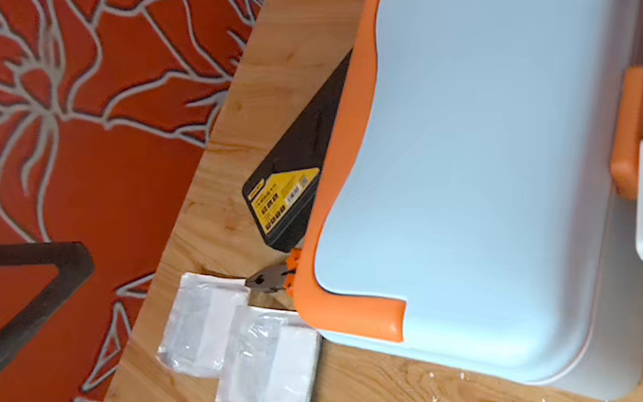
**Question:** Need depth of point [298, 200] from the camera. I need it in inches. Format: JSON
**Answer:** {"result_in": 20.9}

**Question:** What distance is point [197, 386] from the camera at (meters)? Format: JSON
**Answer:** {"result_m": 0.580}

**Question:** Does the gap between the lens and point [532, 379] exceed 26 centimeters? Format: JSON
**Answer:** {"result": false}

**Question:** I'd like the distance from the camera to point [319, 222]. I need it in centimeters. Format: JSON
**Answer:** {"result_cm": 29.8}

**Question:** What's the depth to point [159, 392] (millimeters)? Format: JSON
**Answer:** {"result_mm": 623}

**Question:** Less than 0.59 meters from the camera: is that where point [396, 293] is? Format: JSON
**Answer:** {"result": true}

